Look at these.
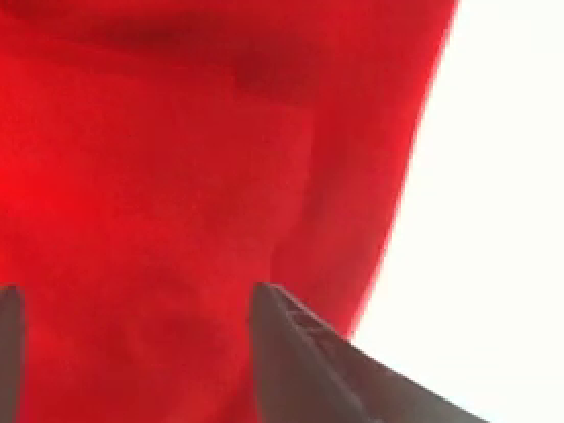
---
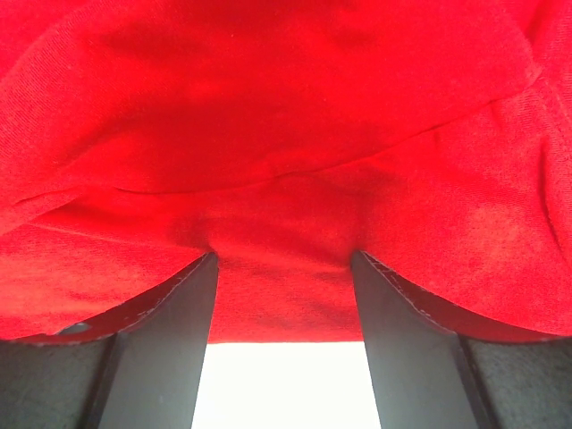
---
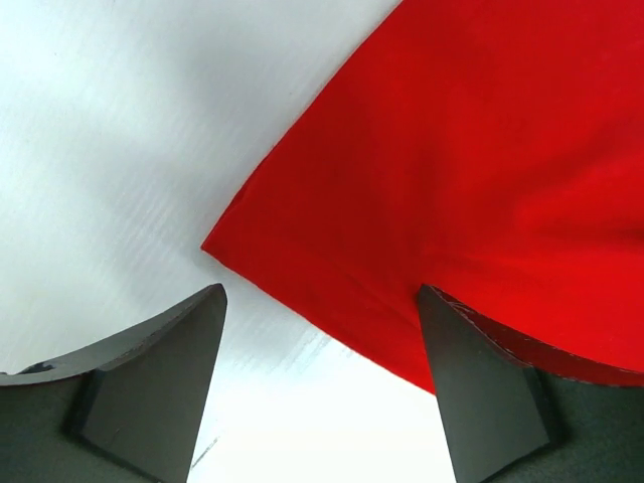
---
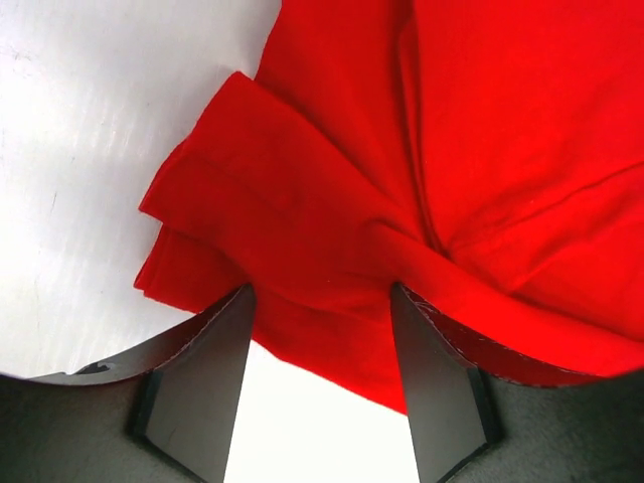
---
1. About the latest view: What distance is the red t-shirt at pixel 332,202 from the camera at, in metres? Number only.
0.141
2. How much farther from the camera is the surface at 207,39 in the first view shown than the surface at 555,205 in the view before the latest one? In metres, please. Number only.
0.059
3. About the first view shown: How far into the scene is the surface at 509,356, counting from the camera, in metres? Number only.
0.223
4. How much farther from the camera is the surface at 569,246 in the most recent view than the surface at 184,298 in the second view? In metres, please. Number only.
0.059
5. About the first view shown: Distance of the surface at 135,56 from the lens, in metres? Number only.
0.204
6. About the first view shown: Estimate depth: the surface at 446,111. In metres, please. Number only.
0.213
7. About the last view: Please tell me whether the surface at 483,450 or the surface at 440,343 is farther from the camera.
surface at 440,343
